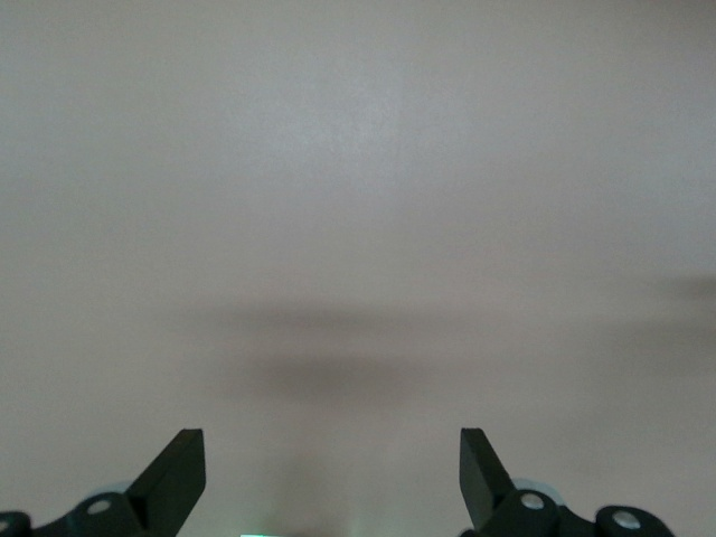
Question: Is point (196, 481) or is point (601, 402) the farther one from the camera?
Answer: That would be point (601, 402).

Question: Where along the depth axis is point (620, 265), counting from the camera?
Answer: 573 mm from the camera.

Question: Find the depth of point (414, 396).
Answer: It's 600 mm away.

Question: 800 mm — is point (566, 392) closer than that to the camera?
Answer: yes

Question: Tell me how far into the scene point (375, 285) sits, measured from the camera.
Answer: Roughly 568 mm from the viewpoint.

Question: Next, the distance between point (375, 285) and point (414, 396).
Answer: Roughly 167 mm in a straight line.

Question: In three-dimensional space, how far apart are point (566, 392) and point (196, 481)?
Answer: Roughly 584 mm.

